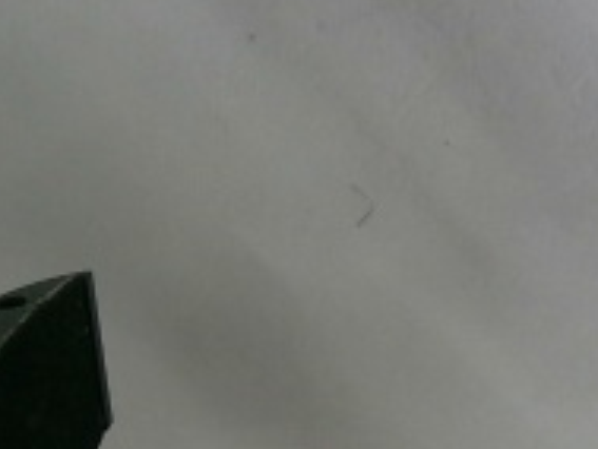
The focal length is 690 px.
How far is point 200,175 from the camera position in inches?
5.50

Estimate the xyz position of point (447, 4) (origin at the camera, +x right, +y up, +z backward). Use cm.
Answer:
(3.0, 4.4, -14.1)

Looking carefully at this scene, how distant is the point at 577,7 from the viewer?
144mm

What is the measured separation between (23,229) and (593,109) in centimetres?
12.1

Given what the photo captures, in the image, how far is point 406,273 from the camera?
5.79 inches

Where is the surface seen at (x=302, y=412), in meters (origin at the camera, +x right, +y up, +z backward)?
(0.001, -0.041, -0.148)

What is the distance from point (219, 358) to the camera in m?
0.14

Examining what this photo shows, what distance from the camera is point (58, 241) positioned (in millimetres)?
138

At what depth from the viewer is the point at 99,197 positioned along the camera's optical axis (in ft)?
0.45

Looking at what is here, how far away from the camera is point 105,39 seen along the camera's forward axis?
13.4 centimetres

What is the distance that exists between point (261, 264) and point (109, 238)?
30 millimetres

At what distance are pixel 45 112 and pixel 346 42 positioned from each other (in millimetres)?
59

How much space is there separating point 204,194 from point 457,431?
78mm

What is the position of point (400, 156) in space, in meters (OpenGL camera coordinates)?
(0.021, 0.014, -0.144)

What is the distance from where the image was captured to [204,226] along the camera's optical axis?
5.55 inches

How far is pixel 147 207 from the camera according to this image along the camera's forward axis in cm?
13.9

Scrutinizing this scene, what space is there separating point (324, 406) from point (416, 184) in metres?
0.05

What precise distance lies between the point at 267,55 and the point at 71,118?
0.129 feet
